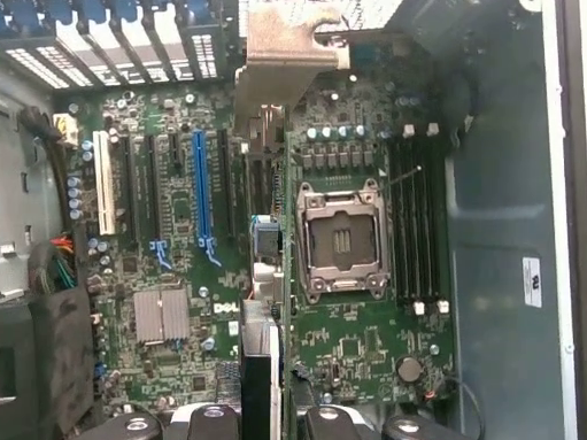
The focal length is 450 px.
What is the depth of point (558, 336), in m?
0.252
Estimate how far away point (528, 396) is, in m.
0.284
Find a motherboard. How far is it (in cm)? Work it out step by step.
Location: (175, 198)
Edges: (89, 270), (444, 214)
Size in pixels = sqrt((444 - 89)^2 + (270 - 214)^2) = 359 px
True size: about 30.8 cm
Distance from the camera = focal length * true size / size in pixels = 450 * 30.8 / 359 = 38.6 cm
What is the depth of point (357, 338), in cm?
38.9
